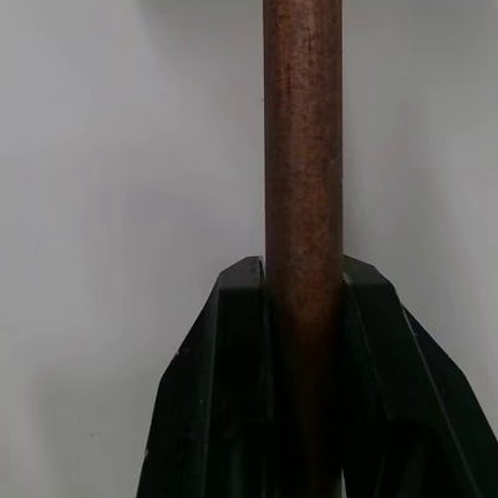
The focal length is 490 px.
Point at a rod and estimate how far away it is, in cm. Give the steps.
Location: (301, 113)
Opposite edges: (265, 225), (342, 225)
Size in pixels = 342 - 265 = 77 px
True size ~ 1.2 cm
Distance = focal length * true size / size in pixels = 490 * 1.2 / 77 = 7.6 cm
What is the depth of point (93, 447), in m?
0.107
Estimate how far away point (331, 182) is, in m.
0.073
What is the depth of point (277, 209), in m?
0.074
